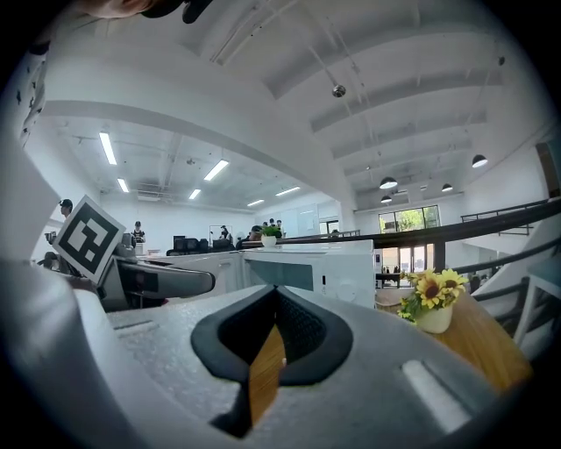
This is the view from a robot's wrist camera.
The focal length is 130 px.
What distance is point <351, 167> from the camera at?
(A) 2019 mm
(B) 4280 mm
(B) 4280 mm
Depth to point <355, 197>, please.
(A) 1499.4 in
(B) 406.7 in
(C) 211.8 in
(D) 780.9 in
(C) 211.8 in
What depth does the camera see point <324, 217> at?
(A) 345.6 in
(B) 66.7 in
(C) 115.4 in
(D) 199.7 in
(D) 199.7 in
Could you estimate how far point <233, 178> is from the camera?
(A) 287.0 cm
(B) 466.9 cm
(B) 466.9 cm
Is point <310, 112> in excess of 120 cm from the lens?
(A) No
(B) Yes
(B) Yes
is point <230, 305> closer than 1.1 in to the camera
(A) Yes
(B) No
(B) No
